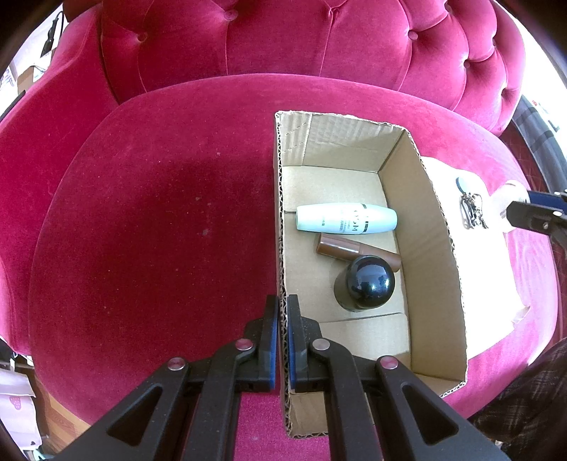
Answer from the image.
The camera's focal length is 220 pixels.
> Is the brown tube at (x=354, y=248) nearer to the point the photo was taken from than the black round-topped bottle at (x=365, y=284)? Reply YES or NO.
NO
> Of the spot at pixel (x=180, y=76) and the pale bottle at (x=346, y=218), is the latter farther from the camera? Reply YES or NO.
NO
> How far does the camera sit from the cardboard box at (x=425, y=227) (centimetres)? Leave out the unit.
14.3
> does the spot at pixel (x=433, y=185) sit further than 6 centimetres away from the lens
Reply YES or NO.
YES
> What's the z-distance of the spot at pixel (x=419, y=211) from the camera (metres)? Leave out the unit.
0.150
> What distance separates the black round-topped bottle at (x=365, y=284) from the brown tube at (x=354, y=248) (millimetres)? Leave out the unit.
40
